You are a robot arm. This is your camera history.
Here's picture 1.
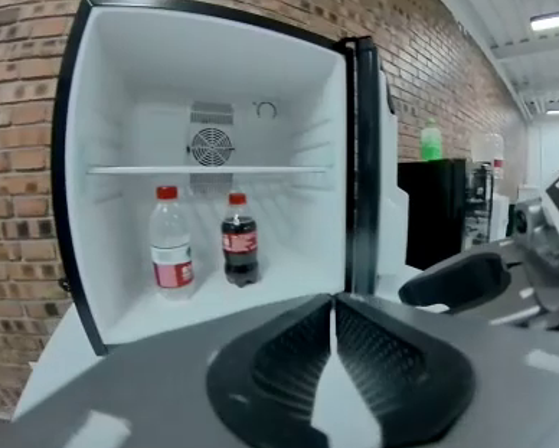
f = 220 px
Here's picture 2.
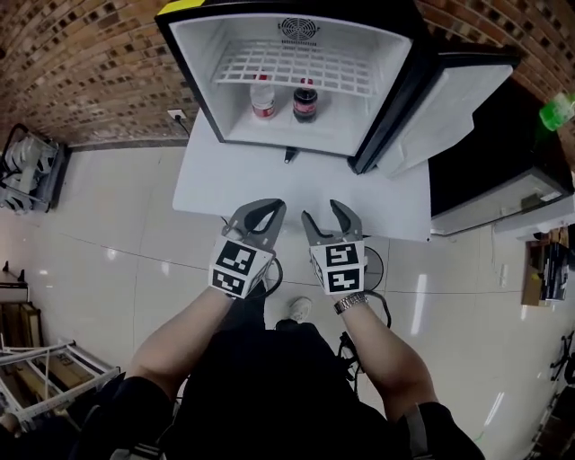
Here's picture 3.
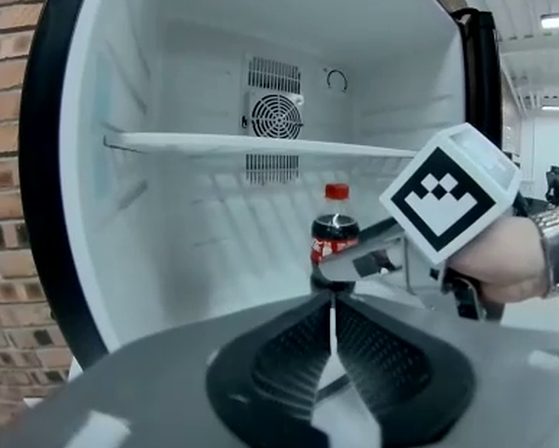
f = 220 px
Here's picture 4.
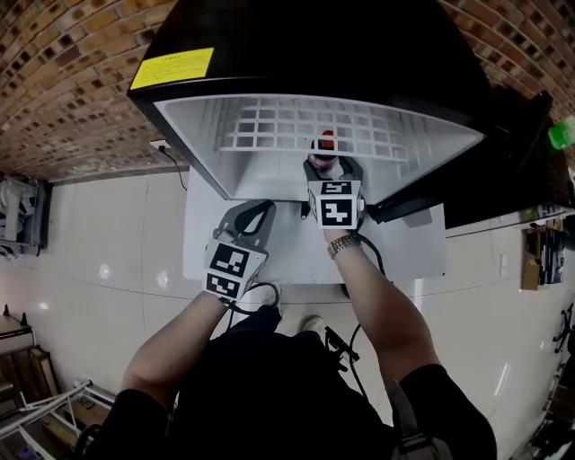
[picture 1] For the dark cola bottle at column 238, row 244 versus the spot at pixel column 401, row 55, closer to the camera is the dark cola bottle at column 238, row 244.
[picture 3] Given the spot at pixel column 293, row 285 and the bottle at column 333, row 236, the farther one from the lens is the spot at pixel column 293, row 285.
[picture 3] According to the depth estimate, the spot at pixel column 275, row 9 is 19 centimetres from the camera.
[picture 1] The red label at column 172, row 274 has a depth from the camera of 33 centimetres.
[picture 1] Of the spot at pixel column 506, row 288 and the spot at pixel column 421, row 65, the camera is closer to the spot at pixel column 506, row 288.
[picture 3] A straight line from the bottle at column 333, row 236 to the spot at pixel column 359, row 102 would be 28 centimetres long.
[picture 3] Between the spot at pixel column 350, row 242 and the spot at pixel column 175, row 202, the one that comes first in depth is the spot at pixel column 350, row 242.
